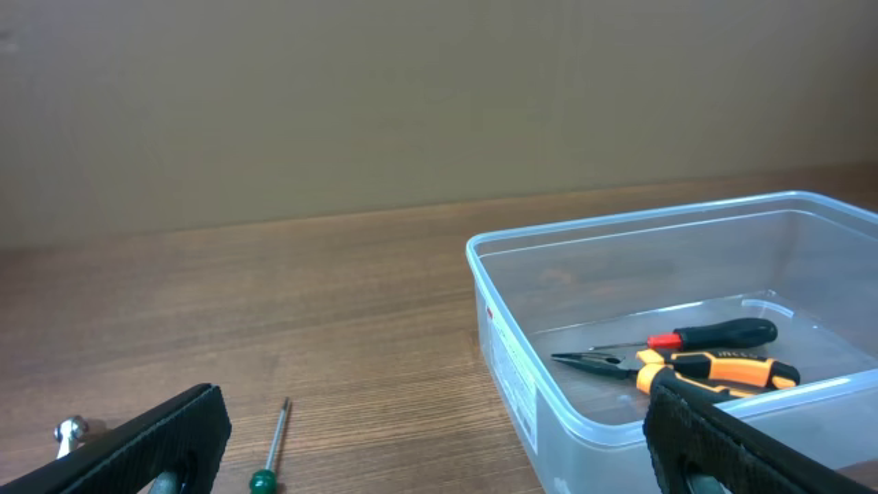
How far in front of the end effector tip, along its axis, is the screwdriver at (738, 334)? Approximately 20.6cm.
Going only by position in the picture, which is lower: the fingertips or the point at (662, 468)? The point at (662, 468) is lower in the picture.
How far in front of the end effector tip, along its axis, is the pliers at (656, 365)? Approximately 17.4cm.
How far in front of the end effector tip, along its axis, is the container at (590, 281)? Approximately 24.9cm.
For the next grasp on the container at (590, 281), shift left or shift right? Right, judging by the image.
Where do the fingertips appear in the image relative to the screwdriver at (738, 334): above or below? The fingertips appear below the screwdriver at (738, 334) in the image.
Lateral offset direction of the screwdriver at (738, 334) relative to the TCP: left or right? The screwdriver at (738, 334)? right.
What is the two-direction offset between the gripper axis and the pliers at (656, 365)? To center the pliers at (656, 365) on the tool axis, the gripper moves 15.3cm to the right and 13.9cm down.
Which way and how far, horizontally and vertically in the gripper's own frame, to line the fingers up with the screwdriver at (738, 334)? The gripper should go 23.0cm to the right and 13.7cm down.
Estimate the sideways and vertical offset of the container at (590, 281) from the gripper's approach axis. The in-plane displacement from the gripper axis to the container at (590, 281) amounts to 12.5cm to the right and 11.5cm down.
